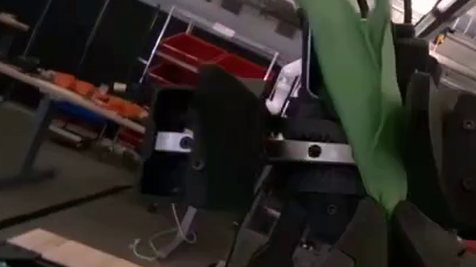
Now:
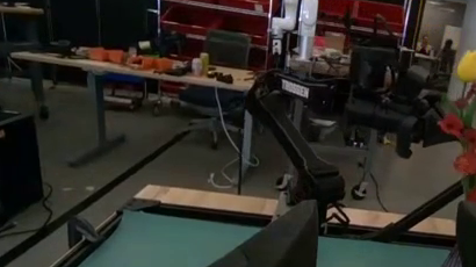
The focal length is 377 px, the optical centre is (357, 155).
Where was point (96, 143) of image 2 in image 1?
[18, 171]
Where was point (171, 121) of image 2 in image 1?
[116, 171]
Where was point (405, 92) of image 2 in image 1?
moved
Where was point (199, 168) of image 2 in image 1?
[125, 229]
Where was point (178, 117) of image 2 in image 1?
[125, 169]
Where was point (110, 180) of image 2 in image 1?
[11, 216]
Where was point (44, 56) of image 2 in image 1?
[3, 65]
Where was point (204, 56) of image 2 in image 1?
hidden
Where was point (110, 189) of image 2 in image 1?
[5, 227]
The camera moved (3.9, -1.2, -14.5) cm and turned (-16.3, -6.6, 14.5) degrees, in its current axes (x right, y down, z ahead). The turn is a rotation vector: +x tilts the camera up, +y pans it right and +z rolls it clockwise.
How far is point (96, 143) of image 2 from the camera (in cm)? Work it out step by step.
Same point in image 1: (18, 171)
Lens distortion: too large to triangulate
Depth ≈ 326.1 cm
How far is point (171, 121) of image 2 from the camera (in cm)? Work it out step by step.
Same point in image 1: (116, 171)
Lens distortion: small
Without the rotation = (116, 171) rotated by (16.3, 6.6, -14.5) degrees = (169, 118)
Shift in y = 118 - 121 = -3 px, too small to triangulate
Depth ≈ 412.3 cm
